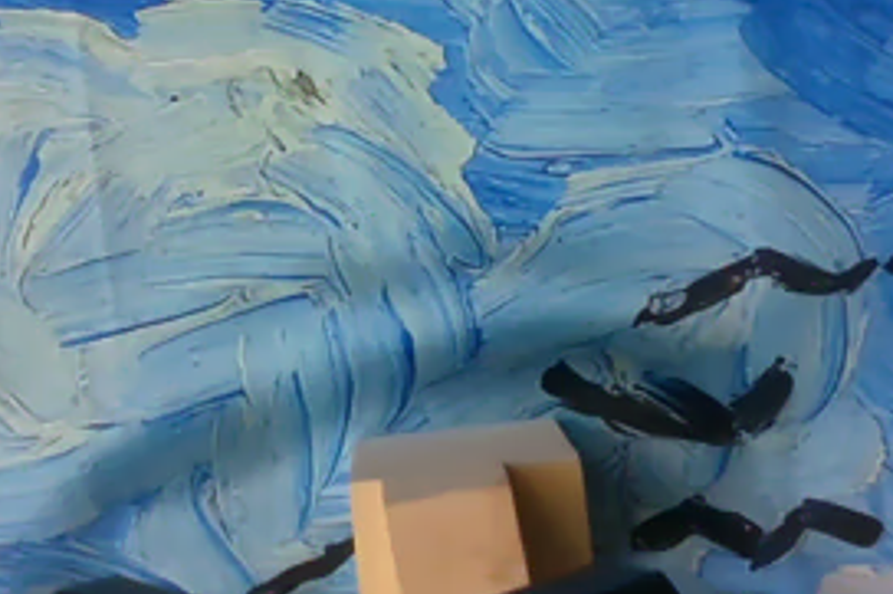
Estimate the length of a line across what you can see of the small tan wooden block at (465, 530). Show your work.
True span ≈ 5.8 cm
Edges: (354, 542), (586, 517)
Apparent span = √((586 − 354)² + (542 − 517)²) = 233 px
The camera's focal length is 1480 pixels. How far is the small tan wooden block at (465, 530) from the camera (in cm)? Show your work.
Depth = focal length × true span ÷ apparent span = 1480 × 5.8 ÷ 233 = 36.8 cm
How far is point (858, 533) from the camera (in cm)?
42.6
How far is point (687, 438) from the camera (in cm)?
42.5
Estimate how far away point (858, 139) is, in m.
0.427
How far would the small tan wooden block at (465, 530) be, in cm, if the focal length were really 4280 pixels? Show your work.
Depth = focal length × true span ÷ apparent span = 4280 × 5.8 ÷ 233 = 106.5 cm
